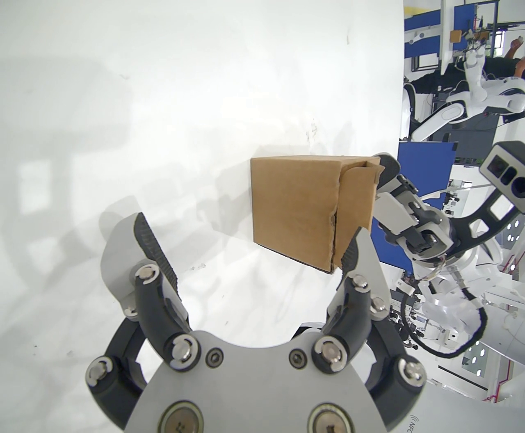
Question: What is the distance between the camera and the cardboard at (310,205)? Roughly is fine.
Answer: ~14 centimeters

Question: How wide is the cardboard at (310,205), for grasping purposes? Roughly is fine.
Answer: ~10 centimeters

